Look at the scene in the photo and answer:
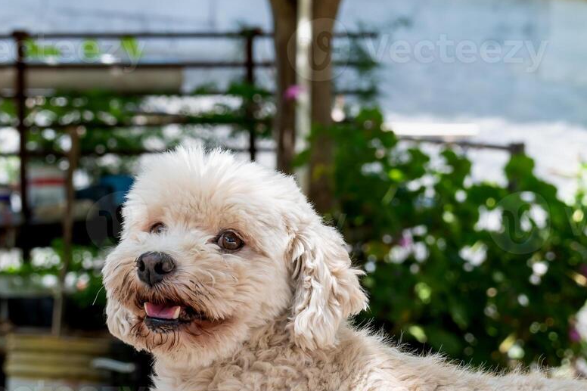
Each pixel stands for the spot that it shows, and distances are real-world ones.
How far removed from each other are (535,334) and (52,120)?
399cm

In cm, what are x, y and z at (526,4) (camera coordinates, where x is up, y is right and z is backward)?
(198, 242, -1240)

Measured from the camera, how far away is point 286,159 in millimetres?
6879

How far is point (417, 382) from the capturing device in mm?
3479

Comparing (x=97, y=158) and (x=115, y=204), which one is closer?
(x=115, y=204)

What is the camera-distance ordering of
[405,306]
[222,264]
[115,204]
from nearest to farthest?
[222,264]
[405,306]
[115,204]

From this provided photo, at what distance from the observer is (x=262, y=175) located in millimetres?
3558

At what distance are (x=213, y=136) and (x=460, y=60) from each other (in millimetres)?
4053

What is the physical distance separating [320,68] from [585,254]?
1.86 meters

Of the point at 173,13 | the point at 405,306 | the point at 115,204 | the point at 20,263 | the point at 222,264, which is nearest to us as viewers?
the point at 222,264

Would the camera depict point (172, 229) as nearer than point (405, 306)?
Yes

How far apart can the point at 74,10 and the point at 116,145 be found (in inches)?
131

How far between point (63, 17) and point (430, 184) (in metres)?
5.93

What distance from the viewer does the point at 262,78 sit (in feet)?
33.8

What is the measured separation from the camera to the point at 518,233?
6.71 meters

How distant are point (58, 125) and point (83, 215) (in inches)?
48.4

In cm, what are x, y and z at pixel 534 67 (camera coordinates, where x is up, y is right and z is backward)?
(131, 247, -1224)

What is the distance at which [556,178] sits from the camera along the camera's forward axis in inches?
467

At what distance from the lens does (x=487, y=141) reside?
11950 mm

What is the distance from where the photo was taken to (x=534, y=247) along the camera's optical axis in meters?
6.72

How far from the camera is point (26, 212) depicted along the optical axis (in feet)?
26.4

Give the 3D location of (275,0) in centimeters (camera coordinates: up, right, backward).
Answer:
(109, -10, -677)

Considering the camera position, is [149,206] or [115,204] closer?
[149,206]
